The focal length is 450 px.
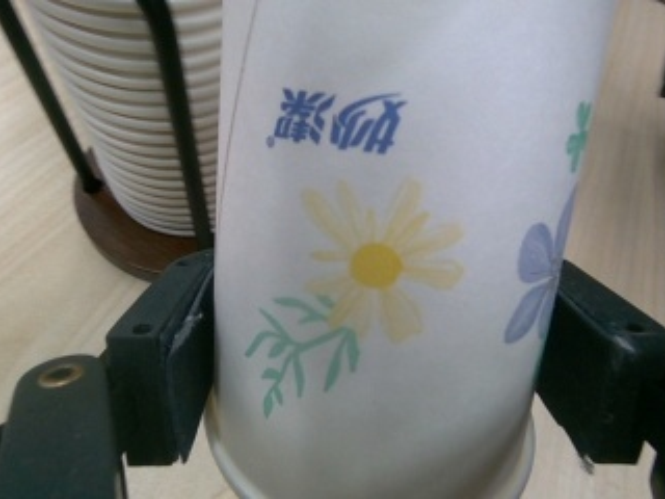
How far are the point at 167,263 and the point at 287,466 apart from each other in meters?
0.135

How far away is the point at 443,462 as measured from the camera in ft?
0.205

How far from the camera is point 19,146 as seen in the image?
0.215m

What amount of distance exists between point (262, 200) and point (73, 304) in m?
0.156

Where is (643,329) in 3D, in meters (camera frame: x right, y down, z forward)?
(0.042, 0.011, 0.061)

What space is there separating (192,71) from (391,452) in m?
0.112

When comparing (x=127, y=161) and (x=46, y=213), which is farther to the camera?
(x=46, y=213)

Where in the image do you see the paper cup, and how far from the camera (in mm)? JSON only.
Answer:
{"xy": [402, 258], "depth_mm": 54}

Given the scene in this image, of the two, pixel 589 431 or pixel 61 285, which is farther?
pixel 61 285

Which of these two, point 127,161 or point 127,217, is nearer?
point 127,161

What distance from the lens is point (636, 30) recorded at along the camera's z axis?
0.390m

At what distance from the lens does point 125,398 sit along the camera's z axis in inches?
2.50

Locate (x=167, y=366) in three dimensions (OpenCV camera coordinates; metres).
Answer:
(-0.023, 0.016, 0.063)

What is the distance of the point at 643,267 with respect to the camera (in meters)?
0.239

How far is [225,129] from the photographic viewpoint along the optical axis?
2.37 inches

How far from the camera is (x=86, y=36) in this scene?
11.5cm

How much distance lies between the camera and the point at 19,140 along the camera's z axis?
21.7cm

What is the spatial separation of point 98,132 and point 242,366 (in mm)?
121
